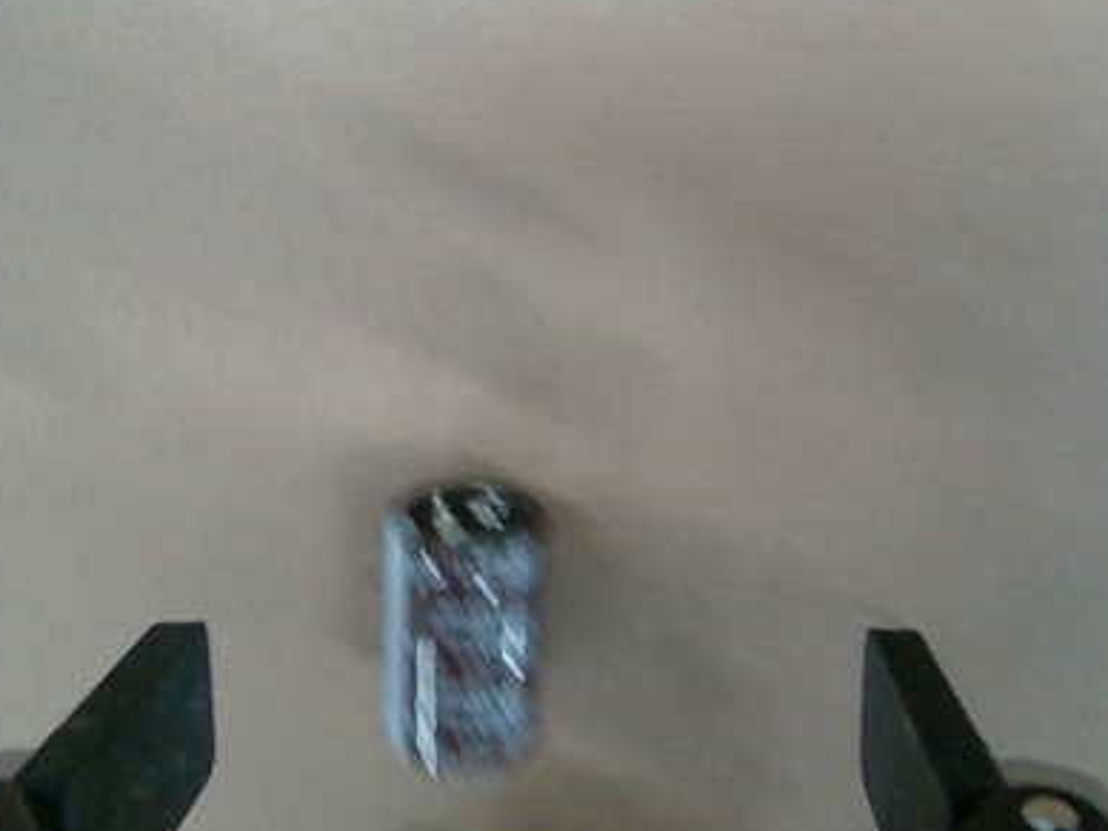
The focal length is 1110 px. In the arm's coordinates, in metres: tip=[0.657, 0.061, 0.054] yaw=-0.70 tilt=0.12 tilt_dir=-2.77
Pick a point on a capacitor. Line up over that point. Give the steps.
Capacitor: at (464, 626)
Where the gripper would land: (570, 527)
Error right in the picture ≈ -0.018 m
Error up in the picture ≈ -0.011 m
Picture right, in the arm's axes = (cos(yaw), sin(yaw)) = (cos(-0.70), sin(-0.70)) = (0.765, -0.644)
Picture up, in the arm's axes = (-sin(yaw), cos(yaw)) = (0.644, 0.765)
Move = error right × picture right + error up × picture up = -0.018 × (0.765, -0.644) + (-0.011) × (0.644, 0.765) = (-0.021, 0.003) m
Goal = tip + move = (0.657, 0.061) + (-0.021, 0.003) = (0.636, 0.064) m
Distance to move = √((-0.021)² + 0.003²) = 0.021 m
Lined up already (within 0.02 m)? 0.021 ≥ 0.02, so no
